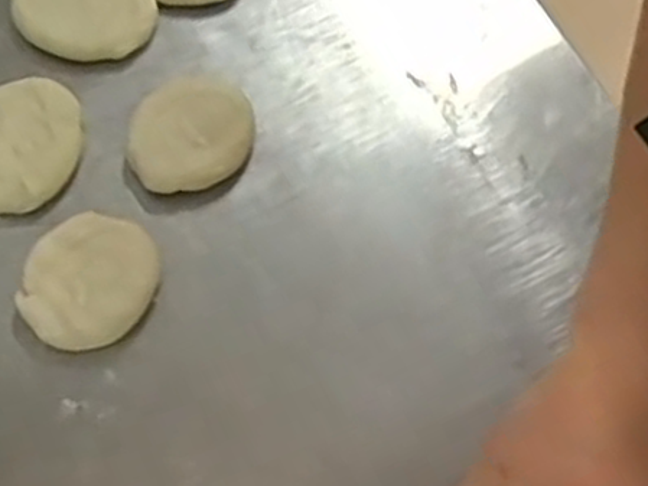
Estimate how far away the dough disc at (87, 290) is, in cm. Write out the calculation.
Edge pixels: (21, 280), (160, 280)
Actual span ≈ 7.4 cm
Span in the image = 160 − 21 = 139 px
Focal length ≈ 1020 px
Depth = focal length × actual span ÷ span in the image = 1020 × 7.4 ÷ 139 = 54.3 cm
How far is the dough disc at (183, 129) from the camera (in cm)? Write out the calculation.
Edge pixels: (127, 137), (254, 137)
Actual span ≈ 7.2 cm
Span in the image = 254 − 127 = 127 px
Depth = focal length × actual span ÷ span in the image = 1020 × 7.2 ÷ 127 = 57.8 cm
